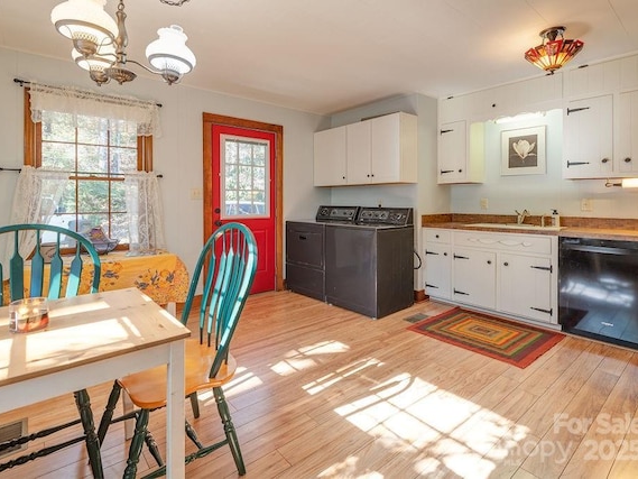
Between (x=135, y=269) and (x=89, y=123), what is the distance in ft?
4.48

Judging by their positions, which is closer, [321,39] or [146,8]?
[146,8]

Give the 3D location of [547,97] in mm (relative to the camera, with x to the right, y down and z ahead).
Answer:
(2071, -1292, 3358)

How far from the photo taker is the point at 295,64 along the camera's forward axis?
3.18 m

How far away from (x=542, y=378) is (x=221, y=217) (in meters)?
3.27

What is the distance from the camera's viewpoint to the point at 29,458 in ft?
4.22

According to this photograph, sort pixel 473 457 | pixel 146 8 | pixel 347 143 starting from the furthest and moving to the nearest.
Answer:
pixel 347 143
pixel 146 8
pixel 473 457

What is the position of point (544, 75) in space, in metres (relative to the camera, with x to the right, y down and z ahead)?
(2.04, -1.49, 3.36)

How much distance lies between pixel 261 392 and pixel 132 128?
2.65 meters

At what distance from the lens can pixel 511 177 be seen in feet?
12.9

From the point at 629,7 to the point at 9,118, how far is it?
4.38m

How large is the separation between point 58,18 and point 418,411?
2.36m

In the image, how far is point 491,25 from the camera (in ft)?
8.18

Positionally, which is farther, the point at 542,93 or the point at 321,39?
the point at 542,93

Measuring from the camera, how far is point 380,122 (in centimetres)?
397

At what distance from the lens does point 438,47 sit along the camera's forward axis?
2.85 meters

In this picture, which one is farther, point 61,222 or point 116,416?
point 61,222

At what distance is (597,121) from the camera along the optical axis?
3.07 m

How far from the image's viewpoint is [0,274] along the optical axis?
145 cm

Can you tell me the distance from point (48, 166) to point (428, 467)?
3439 millimetres

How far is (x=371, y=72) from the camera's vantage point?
337 centimetres

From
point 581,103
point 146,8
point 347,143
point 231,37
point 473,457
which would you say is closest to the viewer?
point 473,457

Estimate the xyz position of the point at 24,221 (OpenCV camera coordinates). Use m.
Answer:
(-2.32, -0.14, 2.81)
